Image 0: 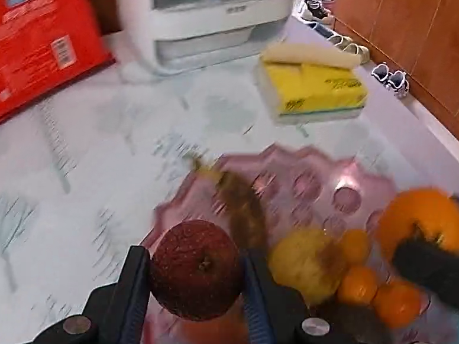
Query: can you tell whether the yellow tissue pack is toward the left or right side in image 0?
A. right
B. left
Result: A. right
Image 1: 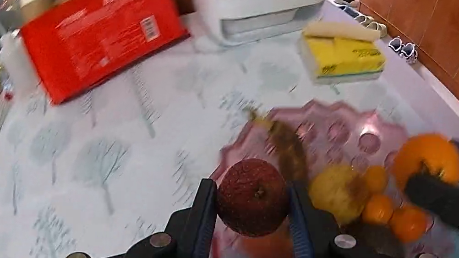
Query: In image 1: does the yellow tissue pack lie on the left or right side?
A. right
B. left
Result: A. right
